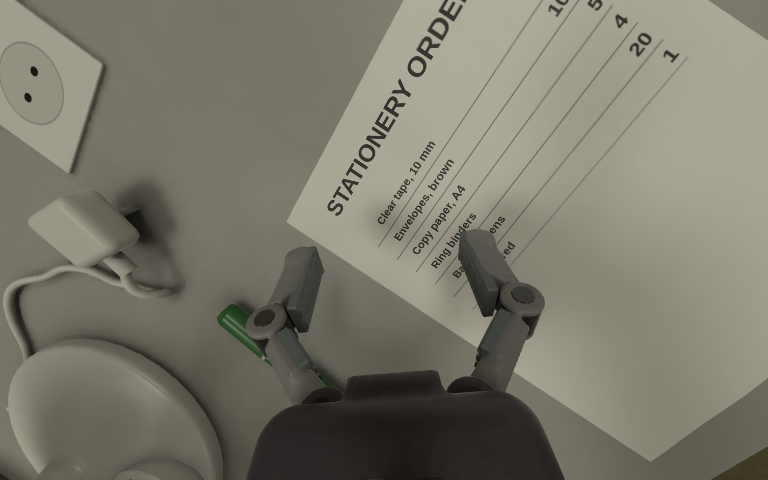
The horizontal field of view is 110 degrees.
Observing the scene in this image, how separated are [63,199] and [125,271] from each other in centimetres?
5.1

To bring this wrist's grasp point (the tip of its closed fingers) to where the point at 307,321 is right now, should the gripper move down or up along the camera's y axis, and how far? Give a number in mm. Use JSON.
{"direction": "down", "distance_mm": 23}

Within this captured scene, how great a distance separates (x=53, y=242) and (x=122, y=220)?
1.37 inches

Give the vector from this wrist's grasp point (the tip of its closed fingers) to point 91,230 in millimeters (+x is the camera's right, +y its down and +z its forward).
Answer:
(-174, -13, 39)

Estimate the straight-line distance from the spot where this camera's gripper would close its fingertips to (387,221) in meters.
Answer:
0.06

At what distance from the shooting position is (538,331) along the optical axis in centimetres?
17.5

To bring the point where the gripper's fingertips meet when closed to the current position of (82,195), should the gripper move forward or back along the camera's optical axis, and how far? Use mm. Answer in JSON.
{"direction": "forward", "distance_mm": 40}

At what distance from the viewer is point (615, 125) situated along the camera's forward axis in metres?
0.14

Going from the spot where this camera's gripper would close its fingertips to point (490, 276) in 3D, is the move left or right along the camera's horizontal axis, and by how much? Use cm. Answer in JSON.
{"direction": "right", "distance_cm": 3.5}

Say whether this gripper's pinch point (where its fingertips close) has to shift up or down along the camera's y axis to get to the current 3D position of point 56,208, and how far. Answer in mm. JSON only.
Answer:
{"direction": "up", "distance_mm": 25}

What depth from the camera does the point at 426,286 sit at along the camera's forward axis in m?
0.18

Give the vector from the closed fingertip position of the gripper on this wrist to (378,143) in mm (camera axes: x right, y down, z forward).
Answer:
(-6, -65, 42)

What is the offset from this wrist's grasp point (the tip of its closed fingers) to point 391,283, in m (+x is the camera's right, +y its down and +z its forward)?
(0.003, 0.022, 0.062)

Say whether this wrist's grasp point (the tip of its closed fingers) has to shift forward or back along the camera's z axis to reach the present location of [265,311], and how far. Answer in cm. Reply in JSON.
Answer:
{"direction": "back", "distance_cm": 2.9}

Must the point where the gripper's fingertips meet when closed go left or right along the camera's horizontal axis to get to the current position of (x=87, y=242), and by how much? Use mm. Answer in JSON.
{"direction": "left", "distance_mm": 178}

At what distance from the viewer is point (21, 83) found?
18.3cm

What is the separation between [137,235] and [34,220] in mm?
45

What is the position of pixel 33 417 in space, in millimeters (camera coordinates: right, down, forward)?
(-293, 148, 228)

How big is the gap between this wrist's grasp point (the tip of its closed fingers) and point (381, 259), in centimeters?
6.0

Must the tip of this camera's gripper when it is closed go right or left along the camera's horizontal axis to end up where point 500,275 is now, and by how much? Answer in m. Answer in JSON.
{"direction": "right", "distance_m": 0.038}
